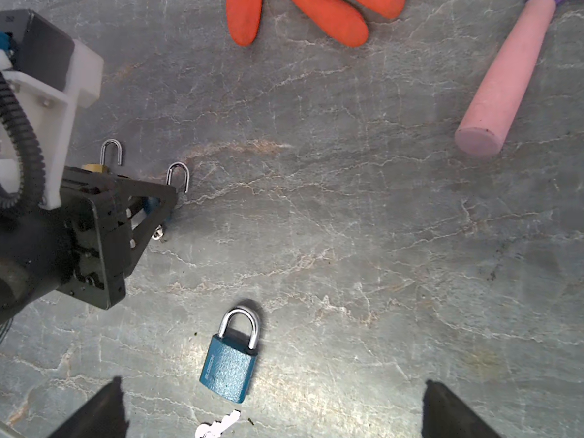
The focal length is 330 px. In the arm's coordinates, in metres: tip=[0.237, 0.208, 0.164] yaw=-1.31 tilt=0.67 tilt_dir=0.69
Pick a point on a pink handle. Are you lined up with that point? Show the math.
Pink handle: at (482, 130)
Spot straight below the gripper: (336, 314)
Error right in the image ≈ 0.089 m
Error up in the image ≈ 0.105 m
Image right, in the arm's axes = (cos(yaw), sin(yaw)) = (cos(-1.31), sin(-1.31)) = (0.258, -0.966)
Image up, in the arm's axes = (-sin(yaw), cos(yaw)) = (0.966, 0.258)
Move = error right · image right + error up · image up = 0.089 · (0.258, -0.966) + 0.105 · (0.966, 0.258) = (0.124, -0.059) m
Goal = tip + move = (0.237, 0.208) + (0.124, -0.059) = (0.361, 0.149) m
Length of the move = √(0.124² + (-0.059)²) = 0.137 m
Lined up (within 0.02 m)? 0.137 ≥ 0.02, so no
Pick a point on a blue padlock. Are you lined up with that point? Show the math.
Blue padlock: at (230, 359)
Spot straight below the gripper: (336, 314)
Error right in the image ≈ -0.078 m
Error up in the image ≈ -0.031 m
Image right, in the arm's axes = (cos(yaw), sin(yaw)) = (cos(-1.31), sin(-1.31)) = (0.258, -0.966)
Image up, in the arm's axes = (-sin(yaw), cos(yaw)) = (0.966, 0.258)
Move = error right · image right + error up · image up = -0.078 · (0.258, -0.966) + (-0.031) · (0.966, 0.258) = (-0.050, 0.067) m
Goal = tip + move = (0.237, 0.208) + (-0.050, 0.067) = (0.187, 0.275) m
Length of the move = √((-0.050)² + 0.067²) = 0.084 m
Lined up (within 0.02 m)? 0.084 ≥ 0.02, so no
